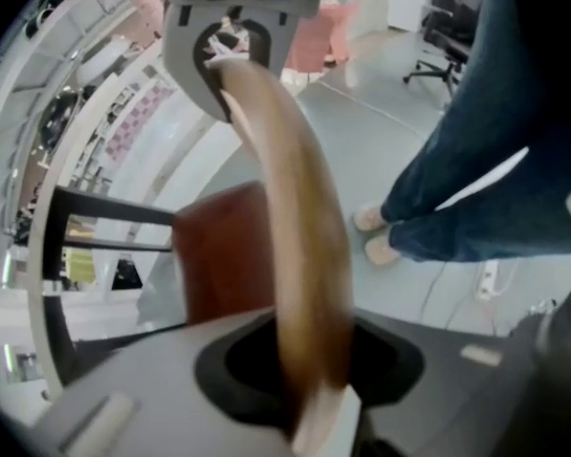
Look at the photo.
Of point column 385, row 179 and point column 391, row 311, the shallower in depth is point column 391, row 311.
The range from the camera to point column 363, row 159 is 74 centimetres.
The actual distance between point column 385, row 179 and point column 342, row 197 is close to 25 centimetres.
In this image, the depth of point column 345, row 85 is roughly 86 centimetres.
The distance between the lens and point column 366, row 275 is 66 centimetres.
